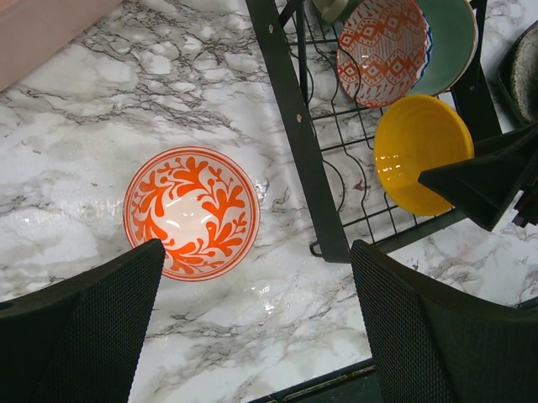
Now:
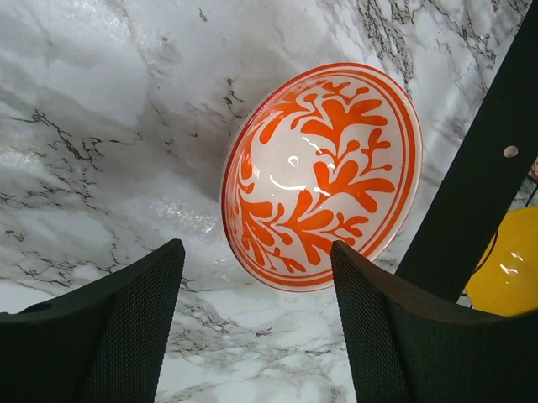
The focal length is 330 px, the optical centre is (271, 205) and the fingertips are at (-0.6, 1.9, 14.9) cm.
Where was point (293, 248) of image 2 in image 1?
[216, 256]
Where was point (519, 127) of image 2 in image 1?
[292, 103]
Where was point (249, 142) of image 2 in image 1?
[151, 221]
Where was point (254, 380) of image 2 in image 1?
[286, 358]
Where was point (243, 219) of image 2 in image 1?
[175, 259]
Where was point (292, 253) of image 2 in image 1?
[216, 258]
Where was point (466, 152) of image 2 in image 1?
[288, 133]
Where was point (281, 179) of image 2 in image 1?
[188, 226]
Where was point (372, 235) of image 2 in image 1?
[250, 218]
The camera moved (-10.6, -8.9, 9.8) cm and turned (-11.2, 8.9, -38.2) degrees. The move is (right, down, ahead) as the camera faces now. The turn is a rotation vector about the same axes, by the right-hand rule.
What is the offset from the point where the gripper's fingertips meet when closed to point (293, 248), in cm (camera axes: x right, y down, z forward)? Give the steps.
In image 1: (216, 256)
Lens distortion: small
Without the rotation = (216, 256) rotated by (11.2, -8.9, 38.2) degrees = (165, 133)
Shift in x = 165 - 293 = -128 px
Pixels from centre = 165 - 271 = -106 px
Depth = (focal length * move right - pixels from centre * move ahead) / shift = (330 * (-10.6) - (-106) * 9.8) / (-128) = (-3498 - (-1038.8)) / (-128) = -2459.2 / (-128) = 19.2 cm
Right of the camera = (x - centre x) * depth / focal length = (293 - 271) * 19.2 / 330 = 1.3 cm
Down from the camera = (y - centre y) * depth / focal length = (248 - 205) * 19.2 / 330 = 2.5 cm
Offset = (right, down, depth) - fingertips = (1.3, 2.5, 19.2) - (-0.6, 1.9, 14.9) = (1.9, 0.6, 4.3) cm
If I closed now, would that point be between the fingertips? no
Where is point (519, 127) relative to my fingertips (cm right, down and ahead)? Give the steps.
In image 1: (292, 103)
Lens distortion: small
Without the rotation = (292, 103) rotated by (11.2, -8.9, 38.2) degrees = (328, 55)
Shift in x = 328 - 519 = -191 px
Pixels from centre = 328 - 271 = 57 px
Depth = (focal length * move right - pixels from centre * move ahead) / shift = (330 * (-10.6) - 57 * 9.8) / (-191) = (-3498 - 558.6) / (-191) = -4056.6 / (-191) = 21.2 cm
Right of the camera ≈ 16.1 cm
Down from the camera ≈ -5.1 cm
Offset = (right, down, depth) - fingertips = (16.1, -5.1, 21.2) - (-0.6, 1.9, 14.9) = (16.7, -7.0, 6.3) cm
If I closed now, would that point be between the fingertips? no
